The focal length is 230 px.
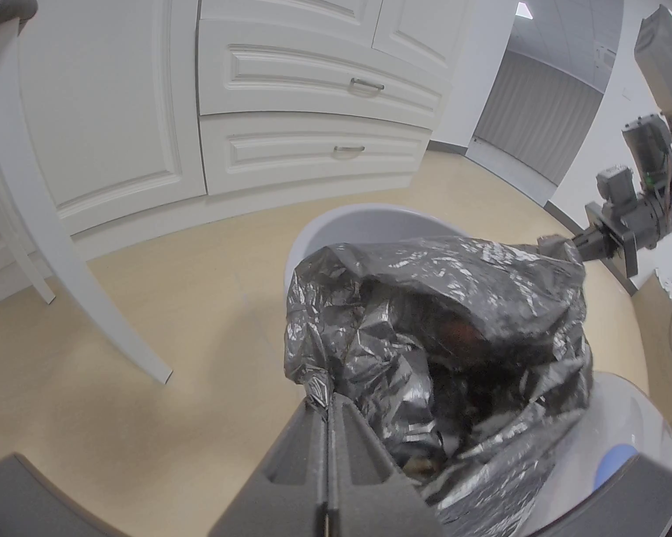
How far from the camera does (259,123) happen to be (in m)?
0.43

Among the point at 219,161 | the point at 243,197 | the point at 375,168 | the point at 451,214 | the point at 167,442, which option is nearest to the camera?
the point at 167,442

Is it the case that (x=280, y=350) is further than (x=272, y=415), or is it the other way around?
(x=280, y=350)

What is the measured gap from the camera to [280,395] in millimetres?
291

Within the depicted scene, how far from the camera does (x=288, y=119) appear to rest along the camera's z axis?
0.46 meters

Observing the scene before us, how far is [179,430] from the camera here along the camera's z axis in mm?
219

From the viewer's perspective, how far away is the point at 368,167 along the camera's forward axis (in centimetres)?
71.5

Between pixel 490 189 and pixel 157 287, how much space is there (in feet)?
5.99

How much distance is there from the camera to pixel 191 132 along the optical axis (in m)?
0.36

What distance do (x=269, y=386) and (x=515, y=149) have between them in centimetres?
596.0

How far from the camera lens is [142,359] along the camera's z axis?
20.7 centimetres

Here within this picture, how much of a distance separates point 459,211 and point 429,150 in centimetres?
113.5

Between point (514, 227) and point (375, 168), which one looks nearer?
point (375, 168)

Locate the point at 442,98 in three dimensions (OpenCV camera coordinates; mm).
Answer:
(380, -601, 651)

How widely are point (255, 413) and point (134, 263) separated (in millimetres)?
412

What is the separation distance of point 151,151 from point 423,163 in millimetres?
1421

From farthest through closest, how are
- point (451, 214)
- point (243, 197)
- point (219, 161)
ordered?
point (451, 214) → point (243, 197) → point (219, 161)

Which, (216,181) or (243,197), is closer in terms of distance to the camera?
(216,181)

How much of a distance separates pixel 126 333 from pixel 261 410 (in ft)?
0.65

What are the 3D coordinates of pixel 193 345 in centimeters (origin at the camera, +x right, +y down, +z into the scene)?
(-22.9, 12.2, 31.1)

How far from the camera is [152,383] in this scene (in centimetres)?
25.1

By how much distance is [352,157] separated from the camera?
25.48 inches

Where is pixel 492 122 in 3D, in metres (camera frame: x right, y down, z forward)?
(3.603, -3.375, 4.114)
